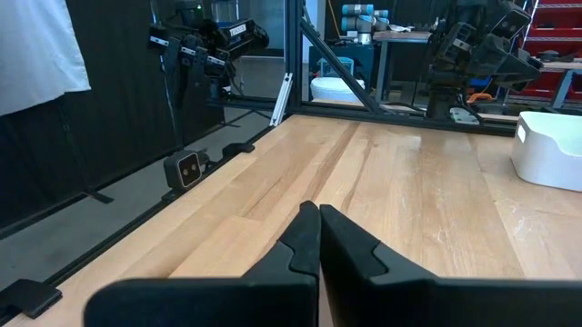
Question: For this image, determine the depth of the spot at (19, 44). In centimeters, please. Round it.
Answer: 176

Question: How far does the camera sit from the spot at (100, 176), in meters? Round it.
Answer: 2.42

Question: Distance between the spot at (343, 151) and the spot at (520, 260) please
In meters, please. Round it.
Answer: 0.32

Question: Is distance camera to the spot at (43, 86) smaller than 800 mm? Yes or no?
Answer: no

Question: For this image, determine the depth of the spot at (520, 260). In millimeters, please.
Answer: 306

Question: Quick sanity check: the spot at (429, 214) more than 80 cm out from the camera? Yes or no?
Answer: no

